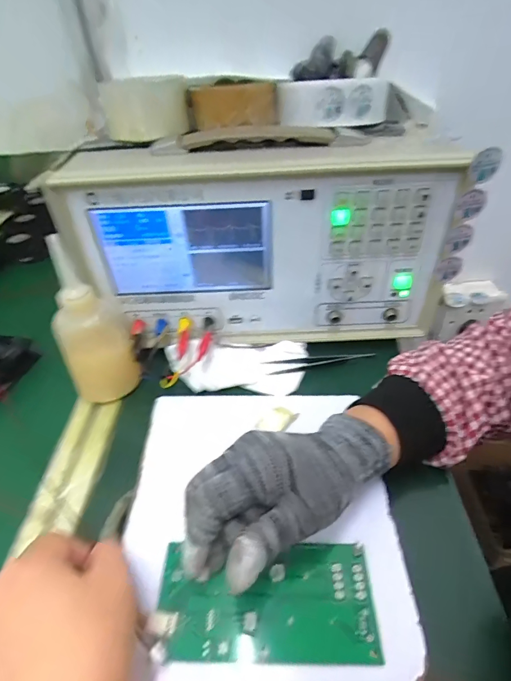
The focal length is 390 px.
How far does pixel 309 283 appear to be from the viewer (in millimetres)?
478

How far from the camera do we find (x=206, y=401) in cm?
36.4

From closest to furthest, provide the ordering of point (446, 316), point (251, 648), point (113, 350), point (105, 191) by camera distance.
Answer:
point (251, 648) → point (105, 191) → point (113, 350) → point (446, 316)

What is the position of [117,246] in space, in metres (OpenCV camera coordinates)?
(-0.127, -0.087, 0.358)

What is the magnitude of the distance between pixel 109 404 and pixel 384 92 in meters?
0.404

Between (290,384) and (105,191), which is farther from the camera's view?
(290,384)

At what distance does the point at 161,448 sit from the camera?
1.078 feet

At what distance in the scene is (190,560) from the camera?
22.8 cm

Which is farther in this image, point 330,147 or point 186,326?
point 186,326

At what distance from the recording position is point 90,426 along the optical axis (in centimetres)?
37.0

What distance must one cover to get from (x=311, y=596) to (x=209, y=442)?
13.7 cm

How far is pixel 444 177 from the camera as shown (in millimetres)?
315

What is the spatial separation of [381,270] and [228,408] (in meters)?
0.197

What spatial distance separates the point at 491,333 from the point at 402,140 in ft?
0.629

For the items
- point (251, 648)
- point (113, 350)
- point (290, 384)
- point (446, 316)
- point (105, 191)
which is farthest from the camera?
point (446, 316)

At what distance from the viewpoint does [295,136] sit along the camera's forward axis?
34.5cm

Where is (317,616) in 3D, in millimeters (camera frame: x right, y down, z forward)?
(38, 169, 237)

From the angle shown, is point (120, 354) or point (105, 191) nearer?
point (105, 191)

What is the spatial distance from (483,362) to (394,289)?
11.1cm

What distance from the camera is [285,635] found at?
23.0 centimetres

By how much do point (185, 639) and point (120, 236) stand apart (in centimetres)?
30.9

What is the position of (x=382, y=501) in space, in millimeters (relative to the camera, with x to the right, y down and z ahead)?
(96, 122, 293)

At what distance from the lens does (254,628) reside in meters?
0.229
